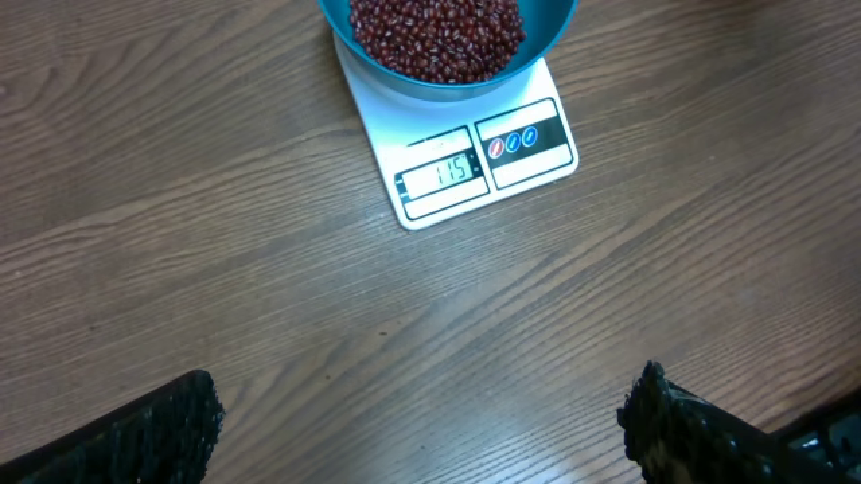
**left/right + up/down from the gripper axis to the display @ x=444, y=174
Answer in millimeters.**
right by 10 and down by 28

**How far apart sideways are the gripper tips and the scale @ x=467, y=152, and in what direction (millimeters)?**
right by 28

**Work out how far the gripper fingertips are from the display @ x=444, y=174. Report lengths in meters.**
0.257

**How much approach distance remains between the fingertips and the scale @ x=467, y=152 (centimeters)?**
26.4

